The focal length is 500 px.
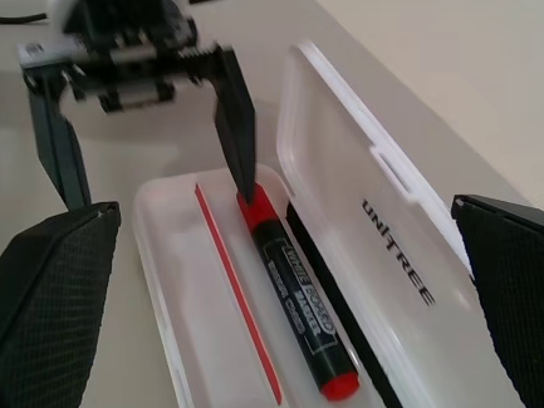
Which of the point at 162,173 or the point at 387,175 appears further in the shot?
the point at 162,173

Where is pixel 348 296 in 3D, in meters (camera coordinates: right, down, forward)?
(0.040, 0.048, 0.264)

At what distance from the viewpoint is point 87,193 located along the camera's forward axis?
8.24 inches

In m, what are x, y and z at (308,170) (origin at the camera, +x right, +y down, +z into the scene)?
(0.021, -0.020, 0.295)

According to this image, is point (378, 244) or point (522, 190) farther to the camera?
point (522, 190)

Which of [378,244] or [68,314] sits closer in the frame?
[68,314]

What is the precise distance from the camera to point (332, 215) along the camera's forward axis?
0.920ft

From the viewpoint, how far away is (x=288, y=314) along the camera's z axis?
247 mm

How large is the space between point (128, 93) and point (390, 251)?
0.142 m

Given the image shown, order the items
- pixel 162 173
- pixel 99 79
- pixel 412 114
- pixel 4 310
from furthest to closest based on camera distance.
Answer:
pixel 412 114, pixel 162 173, pixel 99 79, pixel 4 310

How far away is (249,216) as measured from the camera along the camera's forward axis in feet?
0.913

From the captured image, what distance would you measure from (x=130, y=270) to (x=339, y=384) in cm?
11.8

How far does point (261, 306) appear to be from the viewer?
0.842 feet

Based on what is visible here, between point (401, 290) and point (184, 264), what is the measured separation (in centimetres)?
11.1

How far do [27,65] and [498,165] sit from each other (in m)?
0.326

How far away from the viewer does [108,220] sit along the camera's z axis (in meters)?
0.095

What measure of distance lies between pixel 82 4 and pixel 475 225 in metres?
0.156

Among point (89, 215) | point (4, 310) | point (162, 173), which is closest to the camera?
point (4, 310)

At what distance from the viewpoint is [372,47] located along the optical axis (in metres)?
0.473

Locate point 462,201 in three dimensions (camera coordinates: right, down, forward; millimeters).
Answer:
(39, -1, 102)

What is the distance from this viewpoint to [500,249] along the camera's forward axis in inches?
3.43

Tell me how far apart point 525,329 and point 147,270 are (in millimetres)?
208

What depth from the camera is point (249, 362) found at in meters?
0.236
